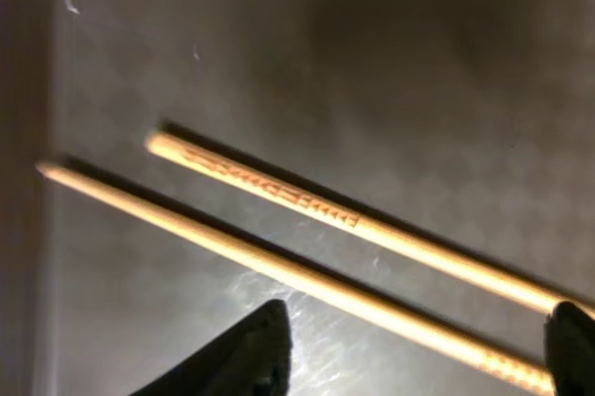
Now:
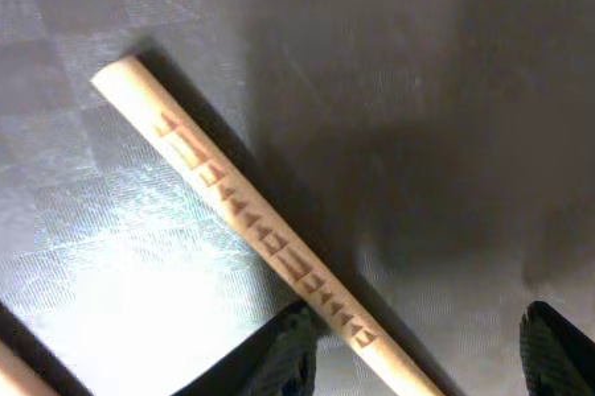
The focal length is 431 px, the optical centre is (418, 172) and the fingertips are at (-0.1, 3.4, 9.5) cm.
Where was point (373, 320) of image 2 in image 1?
[355, 212]
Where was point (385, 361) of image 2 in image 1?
[371, 229]
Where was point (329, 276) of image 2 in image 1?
[314, 196]
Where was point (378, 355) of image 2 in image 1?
[365, 228]
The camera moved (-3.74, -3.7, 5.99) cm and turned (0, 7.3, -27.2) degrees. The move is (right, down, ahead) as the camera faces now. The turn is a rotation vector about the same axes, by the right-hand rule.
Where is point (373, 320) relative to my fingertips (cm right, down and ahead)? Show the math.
Same point in image 1: (355, 212)
Lens distortion: small
Without the rotation = (355, 212) rotated by (0, -7.3, 27.2) degrees = (288, 166)
Disparity in y = 166 − 320 = -154 px
Pixels from centre = 166 − 172 = -6 px
Depth = (focal length × move down − pixels from centre × move ahead) ÷ disparity = (431 × (-3.7) − (-6) × 5.99) ÷ (-154) = (-1594.7 − (-35.94)) ÷ (-154) = -1558.76 ÷ (-154) = 10.1 cm
Right of the camera = (x − centre x) × depth ÷ focal length = (373 − 418) × 10.1 ÷ 431 = -1.1 cm
Down from the camera = (y − centre y) × depth ÷ focal length = (320 − 172) × 10.1 ÷ 431 = 3.5 cm
Offset = (right, down, depth) − fingertips = (-1.1, 3.5, 10.1) − (-0.1, 3.4, 9.5) = (-1.0, 0.1, 0.6) cm
Between the fingers? yes
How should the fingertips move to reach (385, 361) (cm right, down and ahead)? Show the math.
Same point in image 1: (371, 229)
Lens distortion: small
Without the rotation = (371, 229) rotated by (0, -7.3, 27.2) degrees = (295, 189)
Disparity in y = 189 − 361 = -172 px
Pixels from centre = 189 − 172 = 17 px
Depth = (focal length × move down − pixels from centre × move ahead) ÷ disparity = (431 × (-3.7) − 17 × 5.99) ÷ (-172) = (-1594.7 − 101.83) ÷ (-172) = -1696.53 ÷ (-172) = 9.9 cm
Right of the camera = (x − centre x) × depth ÷ focal length = (385 − 418) × 9.9 ÷ 431 = -0.8 cm
Down from the camera = (y − centre y) × depth ÷ focal length = (361 − 172) × 9.9 ÷ 431 = 4.3 cm
Offset = (right, down, depth) − fingertips = (-0.8, 4.3, 9.9) − (-0.1, 3.4, 9.5) = (-0.7, 0.9, 0.4) cm
Between the fingers? maybe
